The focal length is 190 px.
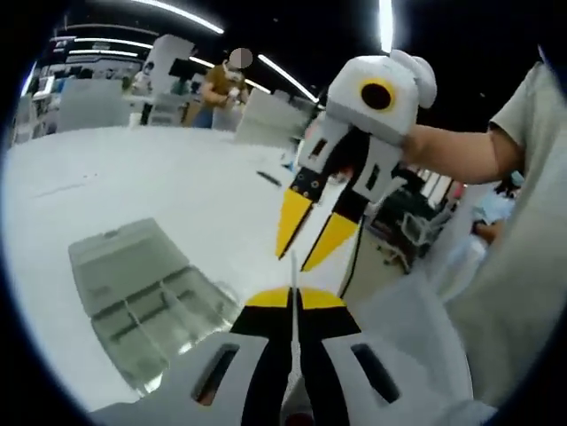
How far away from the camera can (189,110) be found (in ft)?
9.342

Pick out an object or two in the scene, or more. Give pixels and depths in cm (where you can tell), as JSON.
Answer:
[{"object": "clear box", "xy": [146, 297]}, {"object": "divider", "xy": [292, 275]}, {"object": "white worktop", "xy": [151, 177], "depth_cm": 39.7}]

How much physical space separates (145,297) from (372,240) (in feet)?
9.752

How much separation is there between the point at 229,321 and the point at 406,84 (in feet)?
0.985

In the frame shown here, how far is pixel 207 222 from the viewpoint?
0.364 meters

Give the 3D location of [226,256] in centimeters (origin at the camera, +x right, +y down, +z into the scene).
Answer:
(-11.5, 8.7, 31.0)

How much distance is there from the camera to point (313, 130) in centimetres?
15.2

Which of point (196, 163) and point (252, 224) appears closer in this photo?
point (252, 224)

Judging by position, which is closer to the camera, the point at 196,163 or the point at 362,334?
the point at 362,334

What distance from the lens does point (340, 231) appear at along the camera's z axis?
0.125 metres

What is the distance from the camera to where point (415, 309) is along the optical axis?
0.565 ft

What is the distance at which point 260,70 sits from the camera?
357.4cm

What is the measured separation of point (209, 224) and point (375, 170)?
32.9cm

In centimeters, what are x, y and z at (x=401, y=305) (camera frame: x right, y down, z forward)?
(14.7, 13.2, 19.5)

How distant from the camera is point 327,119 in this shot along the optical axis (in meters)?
0.154

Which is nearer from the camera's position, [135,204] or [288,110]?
[135,204]

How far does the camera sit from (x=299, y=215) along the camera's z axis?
5.14 inches

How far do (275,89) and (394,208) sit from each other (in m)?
3.790
